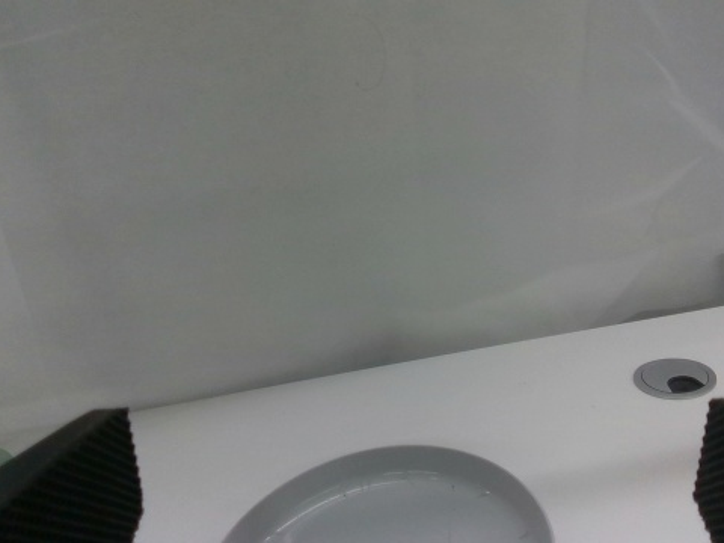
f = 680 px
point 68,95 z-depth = 53.5 cm
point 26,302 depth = 58.5 cm
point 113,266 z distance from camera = 58.2 cm
